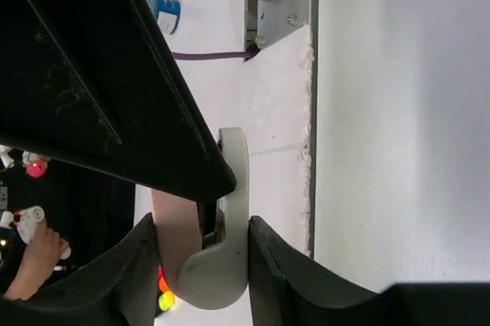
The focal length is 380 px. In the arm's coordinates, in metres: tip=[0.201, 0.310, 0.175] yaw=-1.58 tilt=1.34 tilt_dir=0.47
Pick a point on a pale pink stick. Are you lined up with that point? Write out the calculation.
Pale pink stick: pixel (176, 214)
Spot straight below the gripper: (474, 226)
Gap right in the image ≈ 0.014 m, after correcting for the viewing angle (in raw pixels, the point is left of the landing spot)
Gap up in the image ≈ 0.003 m
Image right, in the arm's axes = (cos(yaw), sin(yaw)) = (cos(-1.58), sin(-1.58)) = (-0.009, -1.000)
Image up, in the arm's axes = (-sin(yaw), cos(yaw)) = (1.000, -0.009)
Move = gap right × image right + gap up × image up = 0.014 × (-0.009, -1.000) + 0.003 × (1.000, -0.009) = (0.003, -0.014) m
New position = tip + move = (0.201, 0.310) + (0.003, -0.014) = (0.204, 0.296) m
Distance to move = √(0.003² + (-0.014)²) = 0.014 m
Lined up (within 0.02 m)? 0.014 < 0.02, so yes
